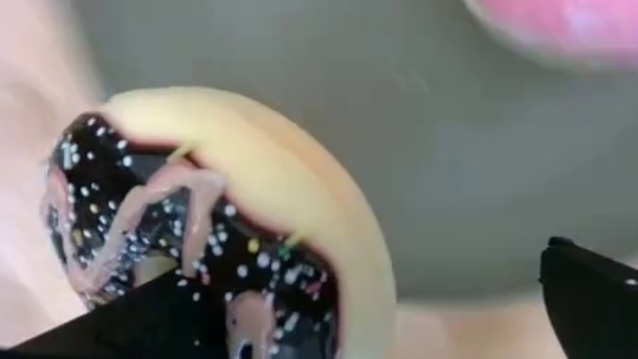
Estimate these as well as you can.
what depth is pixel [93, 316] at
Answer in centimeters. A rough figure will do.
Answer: 7
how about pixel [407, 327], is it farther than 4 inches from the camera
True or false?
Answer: true
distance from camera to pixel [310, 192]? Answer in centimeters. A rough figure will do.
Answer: 8
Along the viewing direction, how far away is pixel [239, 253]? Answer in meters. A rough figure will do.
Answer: 0.08
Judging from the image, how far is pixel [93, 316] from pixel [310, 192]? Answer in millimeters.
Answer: 39
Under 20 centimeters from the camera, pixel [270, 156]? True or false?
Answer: true
